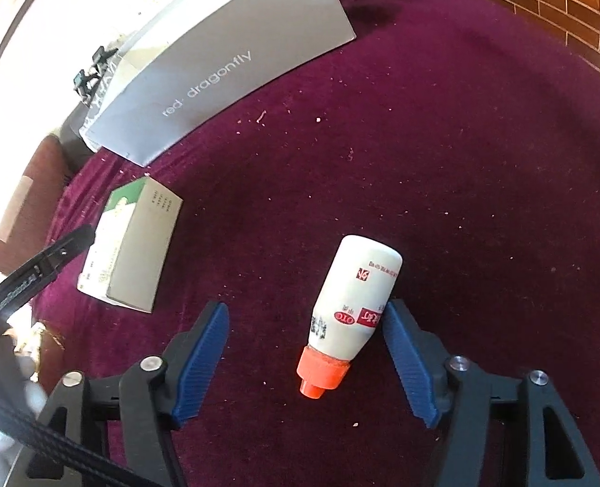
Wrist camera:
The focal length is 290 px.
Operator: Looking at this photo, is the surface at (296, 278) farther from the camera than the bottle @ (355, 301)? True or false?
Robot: true
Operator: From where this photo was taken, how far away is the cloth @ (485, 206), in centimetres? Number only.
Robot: 10.7
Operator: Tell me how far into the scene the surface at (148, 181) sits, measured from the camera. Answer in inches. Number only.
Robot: 7.3
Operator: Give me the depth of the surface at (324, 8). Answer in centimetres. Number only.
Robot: 15.8
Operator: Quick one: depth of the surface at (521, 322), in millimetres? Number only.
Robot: 83
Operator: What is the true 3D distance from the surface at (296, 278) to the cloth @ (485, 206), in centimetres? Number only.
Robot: 9.4
